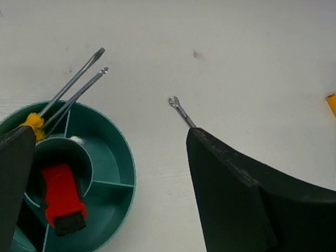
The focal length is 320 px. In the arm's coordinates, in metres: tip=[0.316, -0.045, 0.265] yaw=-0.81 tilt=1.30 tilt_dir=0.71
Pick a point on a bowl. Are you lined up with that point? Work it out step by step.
Bowl: at (132, 177)
Where the gripper would land if it went straight down: (83, 181)
Offset right in the image ~ 0.051 m
Offset up in the image ~ 0.010 m
Image right, in the arm's axes = (cos(yaw), sin(yaw)) = (cos(-0.81), sin(-0.81)) = (0.689, -0.724)
Image up, in the arm's axes = (-sin(yaw), cos(yaw)) = (0.724, 0.689)
Move = offset right * image right + offset up * image up = 0.051 * (0.689, -0.724) + 0.010 * (0.724, 0.689) = (0.042, -0.030) m
Goal = tip + move = (0.316, -0.045) + (0.042, -0.030) = (0.358, -0.075) m
Length of the move = sqrt(0.042**2 + (-0.030)**2) = 0.052 m
Lined up (within 0.02 m)? 0.052 >= 0.02, so no
